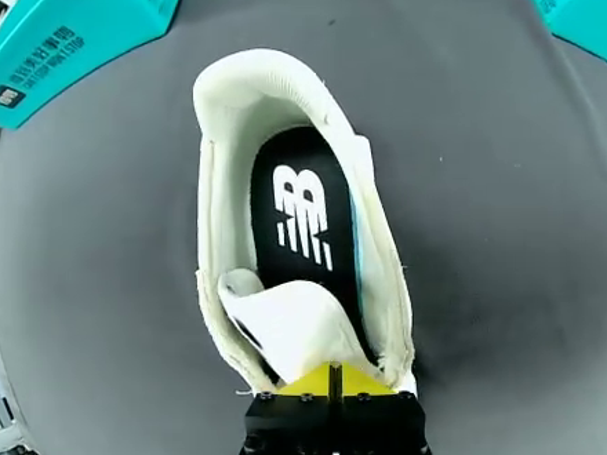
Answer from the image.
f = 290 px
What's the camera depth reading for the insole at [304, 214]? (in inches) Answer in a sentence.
Seen from the camera, the insole at [304, 214] lies at a depth of 6.1 in.
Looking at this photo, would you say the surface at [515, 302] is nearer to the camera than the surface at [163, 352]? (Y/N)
Y
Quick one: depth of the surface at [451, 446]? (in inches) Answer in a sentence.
In camera coordinates, the surface at [451, 446] has a depth of 6.6 in.
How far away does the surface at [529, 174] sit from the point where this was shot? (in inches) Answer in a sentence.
The z-distance from the camera to the surface at [529, 174] is 6.8 in.
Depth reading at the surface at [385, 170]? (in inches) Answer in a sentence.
From the viewpoint of this photo, the surface at [385, 170] is 7.5 in away.
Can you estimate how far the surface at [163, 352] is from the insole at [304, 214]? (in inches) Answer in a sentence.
The direct distance between the insole at [304, 214] and the surface at [163, 352] works out to 6.8 in.
